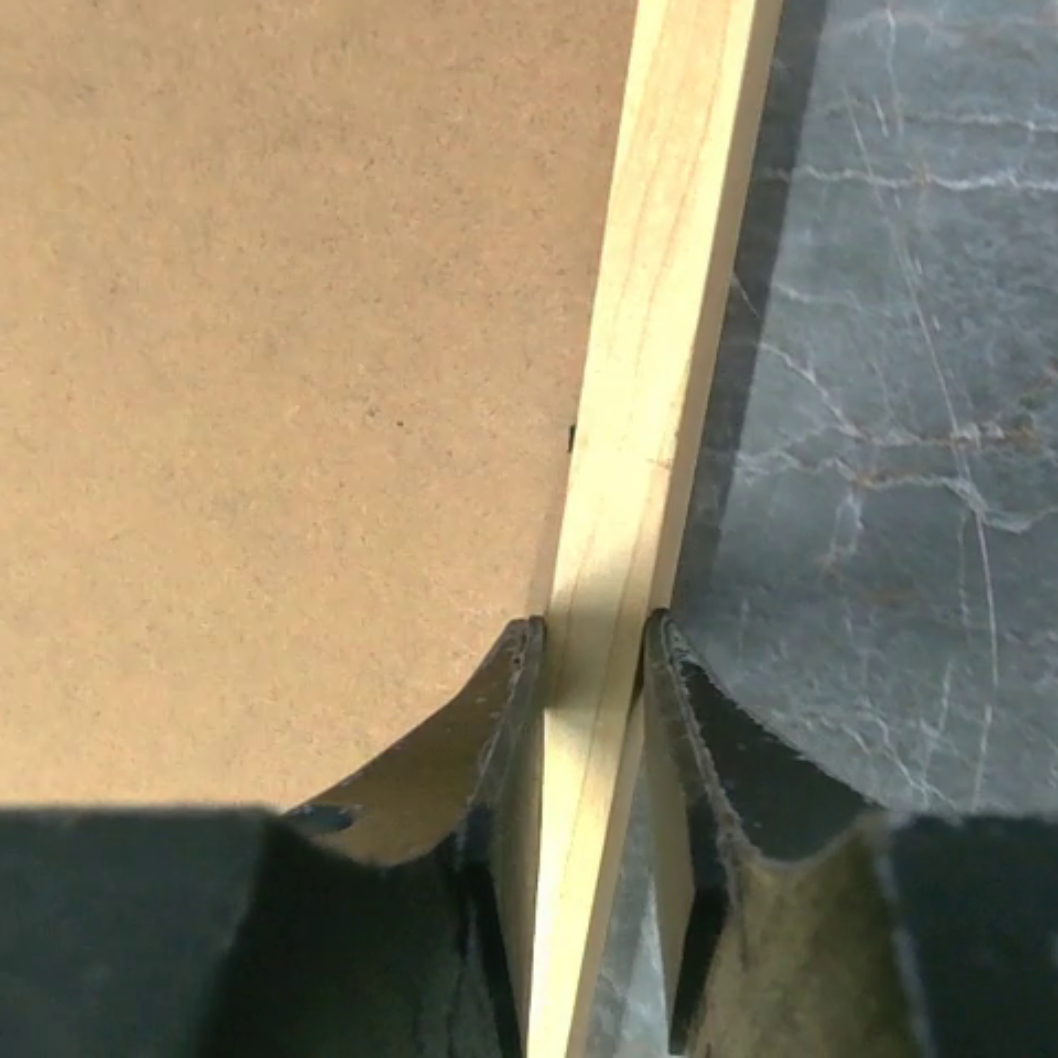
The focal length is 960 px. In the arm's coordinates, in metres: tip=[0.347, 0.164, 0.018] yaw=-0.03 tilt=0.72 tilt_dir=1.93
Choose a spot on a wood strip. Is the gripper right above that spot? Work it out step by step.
Wood strip: pixel (635, 567)
Going straight down, the gripper lands at: (601, 636)
Offset right in the picture ≈ 0.006 m
Offset up in the picture ≈ 0.012 m
Picture right, in the arm's axes = (cos(yaw), sin(yaw)) = (cos(-0.03), sin(-0.03)) = (1.000, -0.030)
Picture up, in the arm's axes = (-sin(yaw), cos(yaw)) = (0.030, 1.000)
Move = offset right · picture right + offset up · picture up = 0.006 · (1.000, -0.030) + 0.012 · (0.030, 1.000) = (0.006, 0.012) m
New position = tip + move = (0.347, 0.164) + (0.006, 0.012) = (0.353, 0.176) m
Length of the move = √(0.006² + 0.012²) = 0.013 m
Lined up (within 0.02 m)? 0.013 < 0.02, so yes
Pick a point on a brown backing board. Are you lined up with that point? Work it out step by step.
Brown backing board: pixel (135, 263)
Going straight down, the gripper lands at: (601, 636)
Offset right in the picture ≈ -0.084 m
Offset up in the picture ≈ 0.059 m
Picture right, in the arm's axes = (cos(yaw), sin(yaw)) = (cos(-0.03), sin(-0.03)) = (1.000, -0.030)
Picture up, in the arm's axes = (-sin(yaw), cos(yaw)) = (0.030, 1.000)
Move = offset right · picture right + offset up · picture up = -0.084 · (1.000, -0.030) + 0.059 · (0.030, 1.000) = (-0.082, 0.062) m
New position = tip + move = (0.347, 0.164) + (-0.082, 0.062) = (0.265, 0.226) m
Length of the move = √((-0.082)² + 0.062²) = 0.103 m
Lined up (within 0.02 m)? 0.103 ≥ 0.02, so no
